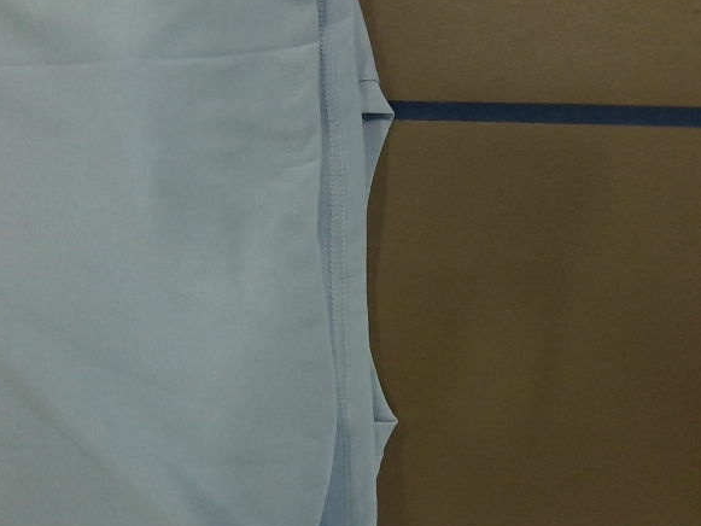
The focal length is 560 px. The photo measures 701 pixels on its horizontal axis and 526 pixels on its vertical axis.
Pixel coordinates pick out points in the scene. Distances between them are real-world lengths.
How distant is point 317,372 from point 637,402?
0.160 meters

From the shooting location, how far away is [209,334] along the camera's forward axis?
0.302m

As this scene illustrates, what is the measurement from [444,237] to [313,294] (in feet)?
0.246

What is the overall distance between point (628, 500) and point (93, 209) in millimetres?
319

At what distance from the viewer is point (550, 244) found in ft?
0.926

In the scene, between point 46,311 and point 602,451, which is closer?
point 602,451

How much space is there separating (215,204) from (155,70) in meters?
0.082

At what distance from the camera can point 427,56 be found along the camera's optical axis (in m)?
0.287

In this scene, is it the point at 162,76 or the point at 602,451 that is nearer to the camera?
the point at 602,451

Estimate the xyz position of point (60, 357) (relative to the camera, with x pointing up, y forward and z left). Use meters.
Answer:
(-0.053, 0.314, 0.163)

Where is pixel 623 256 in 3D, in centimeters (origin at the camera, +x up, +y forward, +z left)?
(0.3, 27.8, -13.5)

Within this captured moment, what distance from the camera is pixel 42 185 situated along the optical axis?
313 millimetres

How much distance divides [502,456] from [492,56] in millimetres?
204

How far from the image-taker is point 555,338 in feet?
0.928

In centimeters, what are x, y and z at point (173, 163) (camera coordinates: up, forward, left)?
(5.5, 30.4, 9.7)

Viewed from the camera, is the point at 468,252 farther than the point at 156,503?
No

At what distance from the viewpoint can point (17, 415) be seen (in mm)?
318

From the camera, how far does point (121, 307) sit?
0.309 m

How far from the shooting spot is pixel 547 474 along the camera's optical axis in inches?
11.21

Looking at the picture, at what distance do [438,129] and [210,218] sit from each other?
130mm

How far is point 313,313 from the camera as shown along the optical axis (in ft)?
0.969
